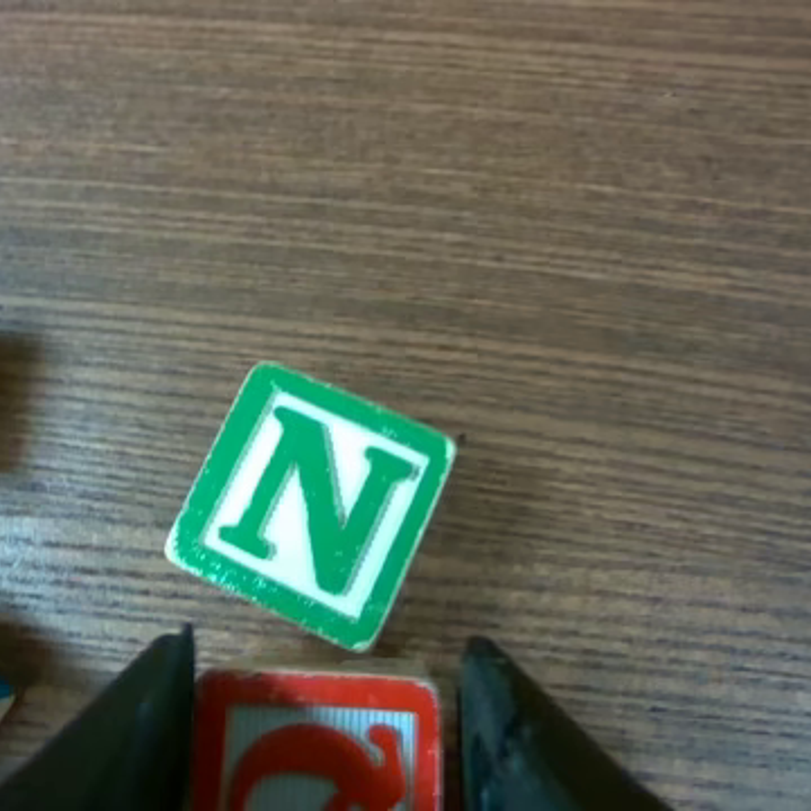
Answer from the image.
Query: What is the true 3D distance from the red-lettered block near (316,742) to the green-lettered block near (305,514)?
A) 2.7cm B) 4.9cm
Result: A
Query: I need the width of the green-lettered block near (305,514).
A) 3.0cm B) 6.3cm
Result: A
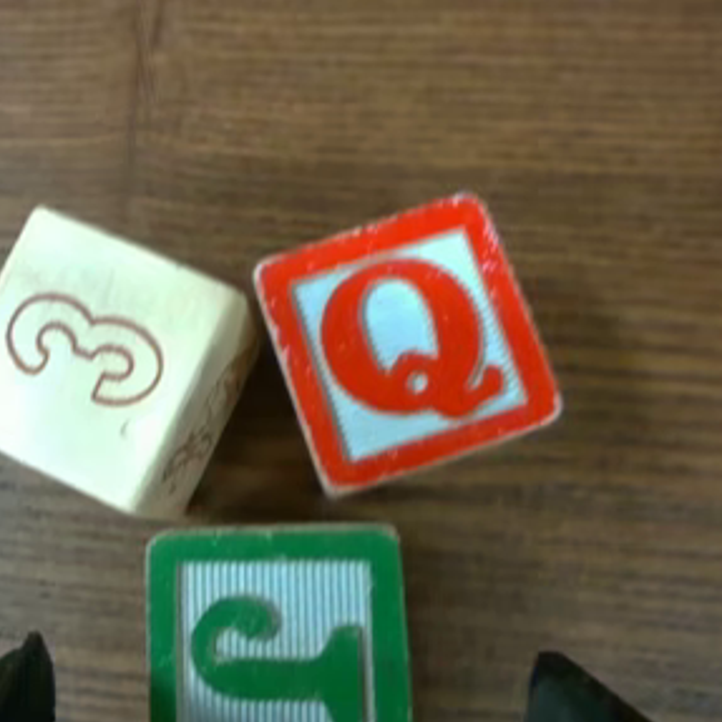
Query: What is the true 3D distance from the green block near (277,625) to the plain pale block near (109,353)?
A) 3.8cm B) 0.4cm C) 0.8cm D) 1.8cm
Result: A
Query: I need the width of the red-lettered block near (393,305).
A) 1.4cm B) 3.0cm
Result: B
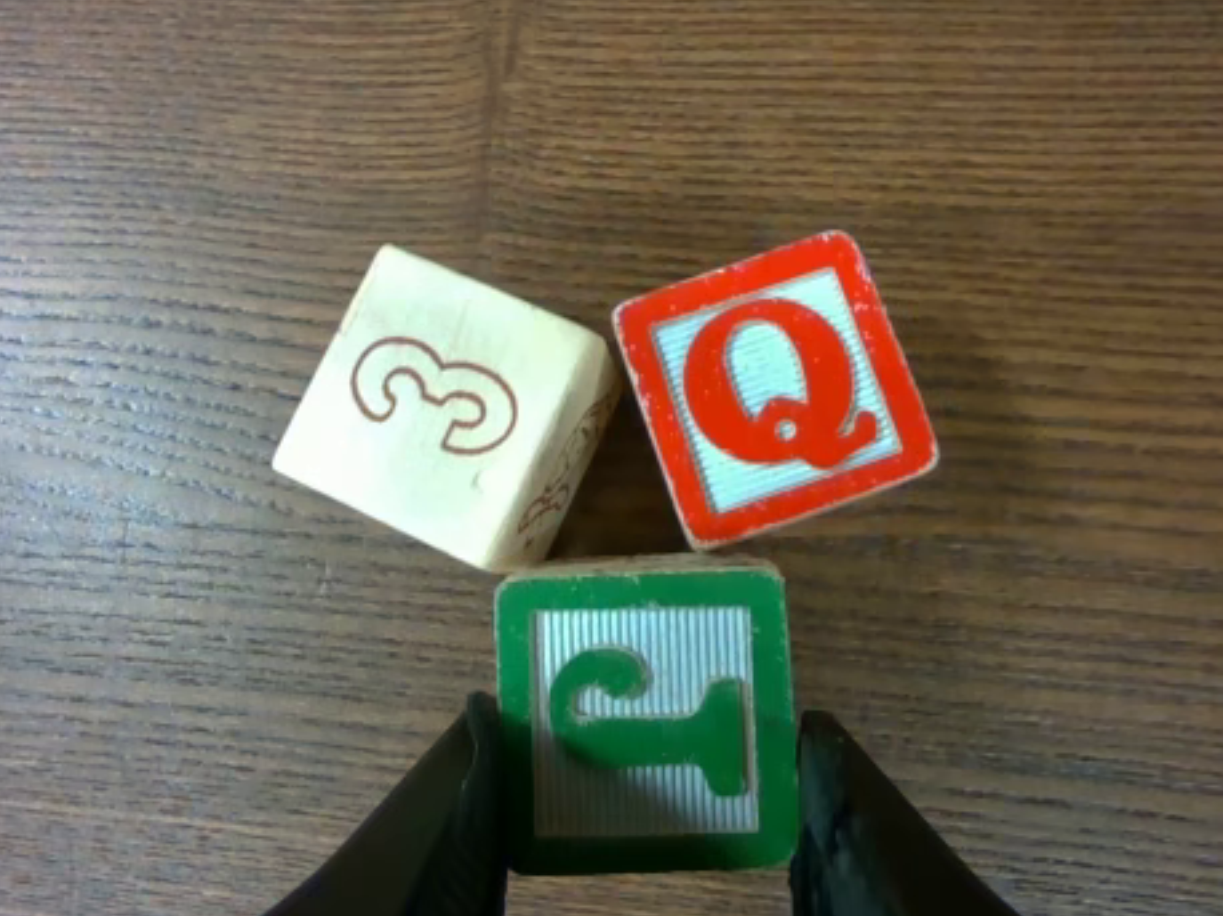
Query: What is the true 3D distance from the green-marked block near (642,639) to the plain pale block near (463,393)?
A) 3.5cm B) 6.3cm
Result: A
